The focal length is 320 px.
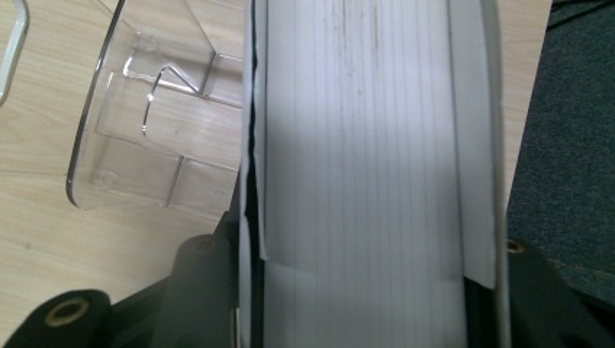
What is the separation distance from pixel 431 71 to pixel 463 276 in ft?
0.143

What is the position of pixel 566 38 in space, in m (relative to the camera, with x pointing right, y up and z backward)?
(0.802, 0.418, -0.968)

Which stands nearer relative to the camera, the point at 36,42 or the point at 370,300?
the point at 370,300

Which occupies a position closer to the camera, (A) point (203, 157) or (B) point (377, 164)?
(B) point (377, 164)

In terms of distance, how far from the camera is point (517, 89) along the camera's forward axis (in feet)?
0.910

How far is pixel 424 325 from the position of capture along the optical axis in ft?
0.212

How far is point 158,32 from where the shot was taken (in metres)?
0.202

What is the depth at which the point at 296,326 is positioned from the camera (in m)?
0.066

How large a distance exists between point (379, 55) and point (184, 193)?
0.242 metres

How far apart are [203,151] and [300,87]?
225mm

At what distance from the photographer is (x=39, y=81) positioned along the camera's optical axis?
28.0 cm

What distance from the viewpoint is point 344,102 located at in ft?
0.223

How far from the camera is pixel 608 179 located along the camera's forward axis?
927 millimetres

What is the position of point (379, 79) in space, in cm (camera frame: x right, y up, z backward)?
(1.6, 2.0, -6.8)

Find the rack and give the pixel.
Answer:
(145,123)

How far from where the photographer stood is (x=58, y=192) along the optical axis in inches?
10.82

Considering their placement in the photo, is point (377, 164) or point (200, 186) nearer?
point (377, 164)
